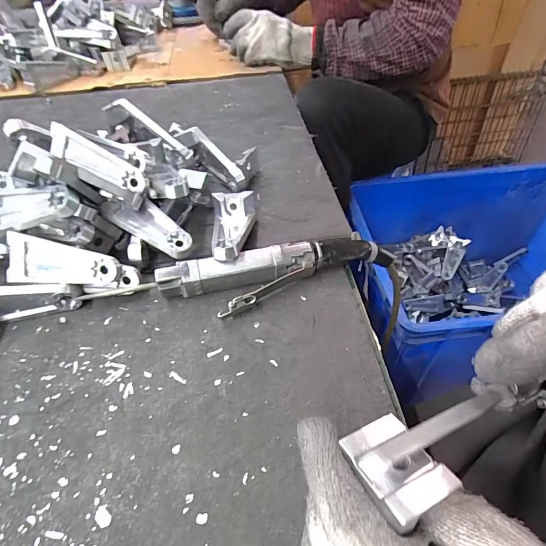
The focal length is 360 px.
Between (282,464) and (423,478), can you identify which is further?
(282,464)

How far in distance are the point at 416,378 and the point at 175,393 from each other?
1.605ft

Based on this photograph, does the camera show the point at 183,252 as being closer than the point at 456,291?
Yes

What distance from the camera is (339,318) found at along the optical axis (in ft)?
1.044

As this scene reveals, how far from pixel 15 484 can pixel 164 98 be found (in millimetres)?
632

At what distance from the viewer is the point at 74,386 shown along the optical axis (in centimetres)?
27.9

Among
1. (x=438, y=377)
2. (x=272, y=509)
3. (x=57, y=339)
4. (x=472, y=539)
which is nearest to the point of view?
(x=472, y=539)

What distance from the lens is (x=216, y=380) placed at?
27.7cm

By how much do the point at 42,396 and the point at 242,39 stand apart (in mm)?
732

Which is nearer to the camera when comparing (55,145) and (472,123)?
(55,145)

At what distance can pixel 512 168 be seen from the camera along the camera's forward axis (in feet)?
2.631

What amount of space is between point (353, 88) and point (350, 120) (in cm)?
9.8

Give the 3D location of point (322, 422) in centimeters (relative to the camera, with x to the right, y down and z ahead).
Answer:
(2.5, 7.8, 17.5)

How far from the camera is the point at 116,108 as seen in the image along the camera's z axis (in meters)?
0.416

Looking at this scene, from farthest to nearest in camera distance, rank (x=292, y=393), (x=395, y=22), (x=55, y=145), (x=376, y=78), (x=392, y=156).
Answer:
(x=392, y=156), (x=376, y=78), (x=395, y=22), (x=55, y=145), (x=292, y=393)

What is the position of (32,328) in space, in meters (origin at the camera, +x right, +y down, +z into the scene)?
(-0.215, 0.053, 0.322)

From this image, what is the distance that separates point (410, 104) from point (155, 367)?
736 millimetres

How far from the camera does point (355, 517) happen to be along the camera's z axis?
133 millimetres

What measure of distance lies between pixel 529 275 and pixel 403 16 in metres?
0.678

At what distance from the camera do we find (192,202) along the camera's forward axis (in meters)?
0.421

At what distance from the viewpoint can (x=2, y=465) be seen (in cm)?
23.6

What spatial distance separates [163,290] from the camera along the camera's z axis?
32.4 centimetres

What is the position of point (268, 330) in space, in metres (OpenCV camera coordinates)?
(-0.003, 0.054, 0.311)
